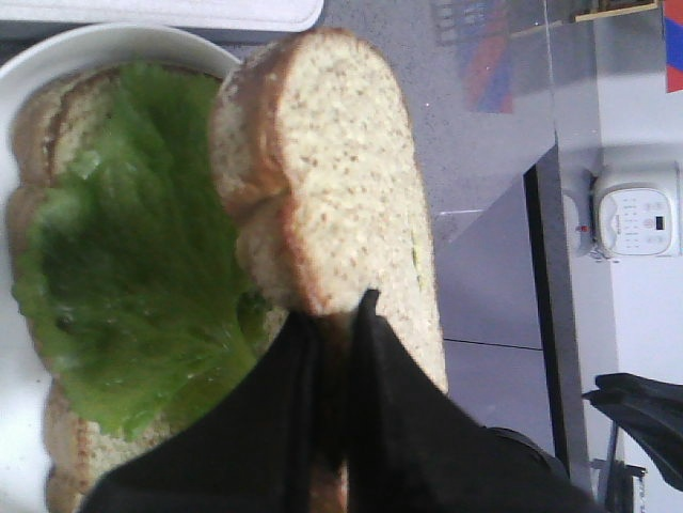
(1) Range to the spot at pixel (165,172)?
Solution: 16.5 cm.
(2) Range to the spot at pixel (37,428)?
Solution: 16.3 cm.
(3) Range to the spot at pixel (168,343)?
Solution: 16.6 cm.
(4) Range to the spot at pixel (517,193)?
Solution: 93.8 cm.
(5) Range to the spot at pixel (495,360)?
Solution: 107.5 cm.
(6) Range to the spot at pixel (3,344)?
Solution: 15.6 cm.
